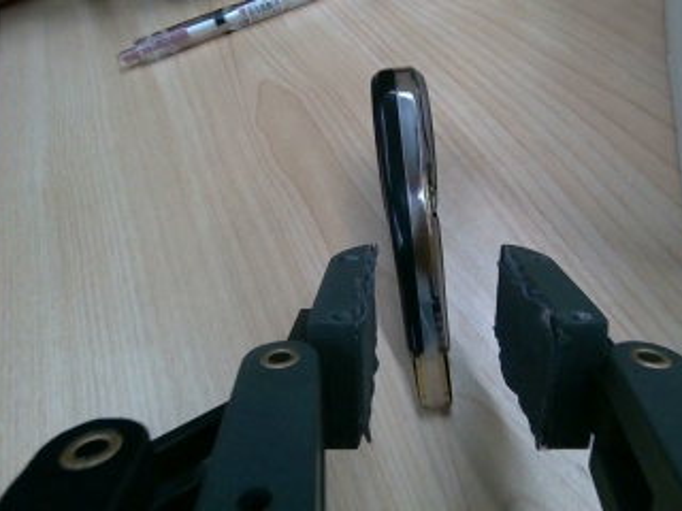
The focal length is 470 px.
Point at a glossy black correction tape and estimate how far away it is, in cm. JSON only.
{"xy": [401, 120], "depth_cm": 10.3}
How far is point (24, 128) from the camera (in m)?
0.22
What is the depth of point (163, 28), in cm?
26.6
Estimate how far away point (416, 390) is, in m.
0.13
